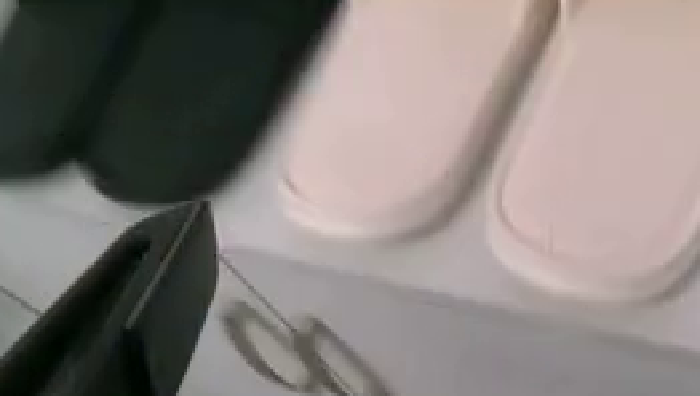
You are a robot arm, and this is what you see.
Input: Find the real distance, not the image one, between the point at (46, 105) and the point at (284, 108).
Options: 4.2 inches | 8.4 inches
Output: 4.2 inches
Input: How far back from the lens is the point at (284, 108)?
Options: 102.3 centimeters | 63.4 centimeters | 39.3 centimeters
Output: 39.3 centimeters
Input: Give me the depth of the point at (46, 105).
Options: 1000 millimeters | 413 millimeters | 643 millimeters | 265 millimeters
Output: 413 millimeters
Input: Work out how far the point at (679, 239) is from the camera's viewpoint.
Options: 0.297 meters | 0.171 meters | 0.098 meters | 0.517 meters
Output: 0.297 meters
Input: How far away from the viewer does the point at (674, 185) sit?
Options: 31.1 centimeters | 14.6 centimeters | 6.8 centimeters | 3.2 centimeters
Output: 31.1 centimeters
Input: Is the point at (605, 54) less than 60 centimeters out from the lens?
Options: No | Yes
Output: Yes
